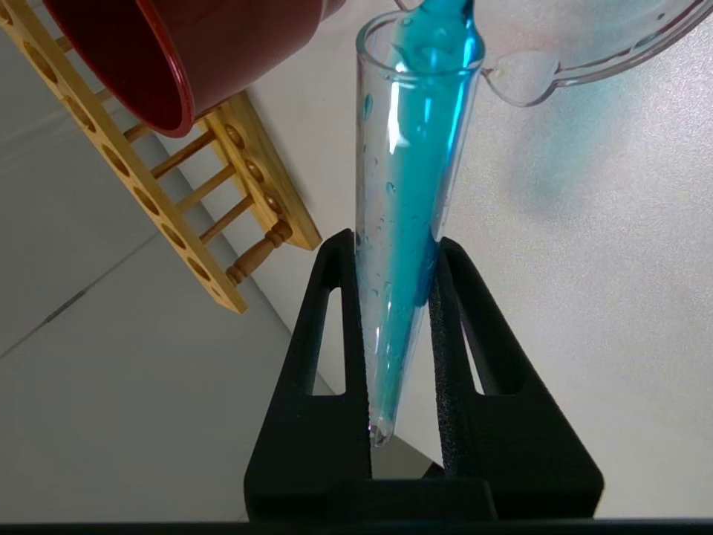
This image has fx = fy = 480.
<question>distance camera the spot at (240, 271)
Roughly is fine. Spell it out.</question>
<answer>three hundred forty-six millimetres</answer>
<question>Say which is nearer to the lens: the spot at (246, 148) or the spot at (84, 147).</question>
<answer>the spot at (246, 148)</answer>
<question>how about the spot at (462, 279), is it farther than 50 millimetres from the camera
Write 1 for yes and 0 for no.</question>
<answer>1</answer>
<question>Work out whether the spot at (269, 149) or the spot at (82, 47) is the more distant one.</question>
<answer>the spot at (269, 149)</answer>
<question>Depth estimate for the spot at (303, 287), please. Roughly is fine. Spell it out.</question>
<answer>four hundred ninety-eight millimetres</answer>
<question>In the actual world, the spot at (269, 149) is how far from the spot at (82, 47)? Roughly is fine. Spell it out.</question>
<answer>one hundred fifty-three millimetres</answer>
